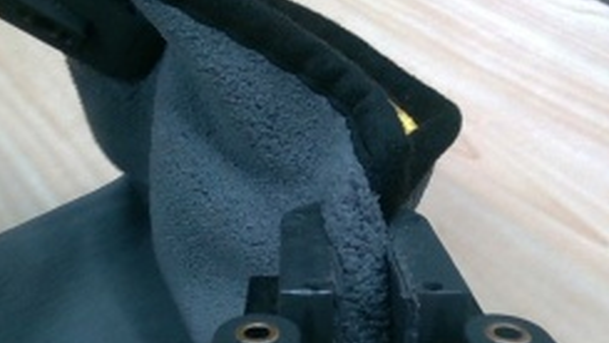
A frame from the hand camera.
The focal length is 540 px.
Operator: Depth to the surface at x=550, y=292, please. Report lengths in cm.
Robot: 21.9 cm
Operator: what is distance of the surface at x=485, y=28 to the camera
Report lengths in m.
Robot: 0.353 m
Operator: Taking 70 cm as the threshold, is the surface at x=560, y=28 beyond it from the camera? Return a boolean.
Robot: false
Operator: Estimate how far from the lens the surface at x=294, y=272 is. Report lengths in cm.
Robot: 8.1 cm
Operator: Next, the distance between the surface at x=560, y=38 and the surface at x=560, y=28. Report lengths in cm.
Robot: 1.1 cm
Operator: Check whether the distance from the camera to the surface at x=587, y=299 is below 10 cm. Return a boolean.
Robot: false
